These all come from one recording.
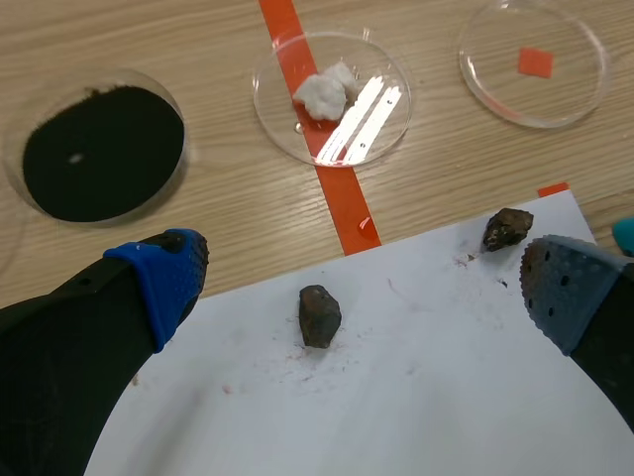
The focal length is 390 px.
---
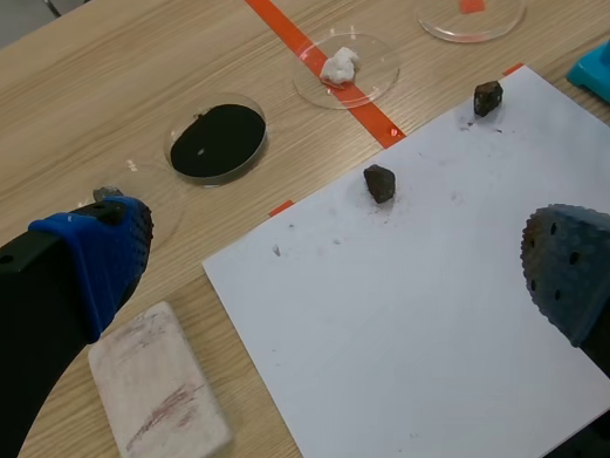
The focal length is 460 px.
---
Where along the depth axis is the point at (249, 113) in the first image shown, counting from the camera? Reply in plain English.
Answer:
From the lens, the point at (249, 113) in the first image shown is about 222 mm away.
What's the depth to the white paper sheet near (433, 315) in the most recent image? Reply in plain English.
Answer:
In camera coordinates, the white paper sheet near (433, 315) in the most recent image has a depth of 291 mm.
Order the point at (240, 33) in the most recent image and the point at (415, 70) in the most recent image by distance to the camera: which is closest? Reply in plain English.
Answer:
Between the point at (240, 33) in the most recent image and the point at (415, 70) in the most recent image, the one that comes first in depth is the point at (415, 70) in the most recent image.
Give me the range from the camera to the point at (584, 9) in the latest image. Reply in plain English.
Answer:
The camera is separated from the point at (584, 9) in the latest image by 392 mm.
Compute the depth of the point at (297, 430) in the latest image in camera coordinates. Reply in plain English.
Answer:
As far as I can tell, the point at (297, 430) in the latest image is 270 mm from the camera.
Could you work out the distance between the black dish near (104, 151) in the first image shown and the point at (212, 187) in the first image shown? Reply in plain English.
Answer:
The estimated distance from the point at (212, 187) in the first image shown to the black dish near (104, 151) in the first image shown is 61 mm.
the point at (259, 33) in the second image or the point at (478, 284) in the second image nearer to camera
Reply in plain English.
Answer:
For the point at (259, 33) in the second image versus the point at (478, 284) in the second image, closer to the camera is the point at (478, 284) in the second image.
